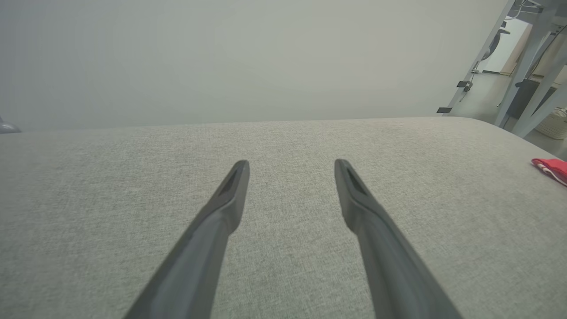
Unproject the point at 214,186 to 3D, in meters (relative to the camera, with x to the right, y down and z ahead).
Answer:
(-0.059, 0.030, 0.187)

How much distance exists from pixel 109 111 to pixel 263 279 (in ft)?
1.678

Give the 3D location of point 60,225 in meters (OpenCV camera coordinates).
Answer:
(-0.150, 0.050, 0.139)

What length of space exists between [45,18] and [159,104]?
0.224 metres

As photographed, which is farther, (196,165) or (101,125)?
(101,125)

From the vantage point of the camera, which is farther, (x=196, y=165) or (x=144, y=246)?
(x=196, y=165)

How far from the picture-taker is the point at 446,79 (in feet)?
2.184

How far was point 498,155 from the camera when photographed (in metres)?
0.325

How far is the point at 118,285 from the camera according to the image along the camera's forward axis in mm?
117

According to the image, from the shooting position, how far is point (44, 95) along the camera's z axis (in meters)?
0.405

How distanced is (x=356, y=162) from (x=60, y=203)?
26.8 centimetres

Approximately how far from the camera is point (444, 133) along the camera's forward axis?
0.374m

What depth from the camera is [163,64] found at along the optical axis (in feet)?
1.414

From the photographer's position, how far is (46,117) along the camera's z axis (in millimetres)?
429

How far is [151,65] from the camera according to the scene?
42.5 centimetres

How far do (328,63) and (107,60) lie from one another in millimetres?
461

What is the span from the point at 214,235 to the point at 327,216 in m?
0.127

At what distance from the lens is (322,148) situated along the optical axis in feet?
0.875

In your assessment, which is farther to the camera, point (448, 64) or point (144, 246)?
point (448, 64)

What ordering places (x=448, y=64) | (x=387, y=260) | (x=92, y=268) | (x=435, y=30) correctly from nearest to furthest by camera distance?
(x=387, y=260), (x=92, y=268), (x=435, y=30), (x=448, y=64)

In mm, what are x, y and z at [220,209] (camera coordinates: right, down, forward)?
(-21, 20, 75)

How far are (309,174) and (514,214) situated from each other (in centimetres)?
21.6

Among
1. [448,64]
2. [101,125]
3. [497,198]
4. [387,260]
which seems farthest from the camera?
[448,64]
